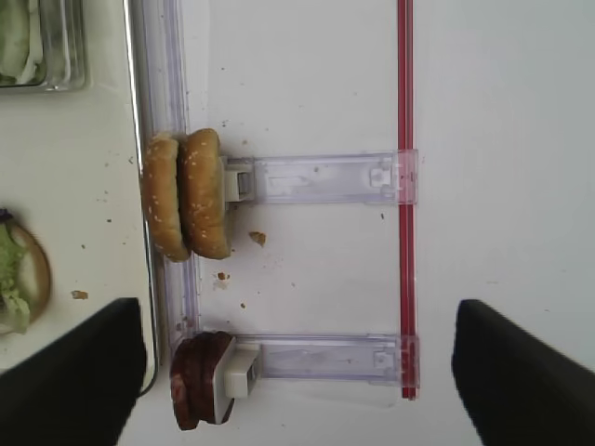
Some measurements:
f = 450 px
**Question:** How far back from the lens is the spot at pixel (548, 216)? Round it. Tell me briefly.
**Answer:** From the lens, the spot at pixel (548, 216) is about 31cm away.

**Question:** How far back from the lens is the spot at pixel (25, 223)? Round it. Tell me briefly.
**Answer:** From the lens, the spot at pixel (25, 223) is about 36cm away.

**Question:** How far back from the lens is the spot at pixel (26, 243)? Round it. Tell me briefly.
**Answer:** From the lens, the spot at pixel (26, 243) is about 35cm away.

**Question:** How far back from the lens is the spot at pixel (309, 170)? Round it. Tell me briefly.
**Answer:** From the lens, the spot at pixel (309, 170) is about 33cm away.

**Question:** How far back from the lens is the spot at pixel (61, 88)? Round it. Tell me briefly.
**Answer:** From the lens, the spot at pixel (61, 88) is about 30cm away.

**Question:** How far back from the lens is the spot at pixel (241, 409)? Round it. Tell me briefly.
**Answer:** From the lens, the spot at pixel (241, 409) is about 36cm away.

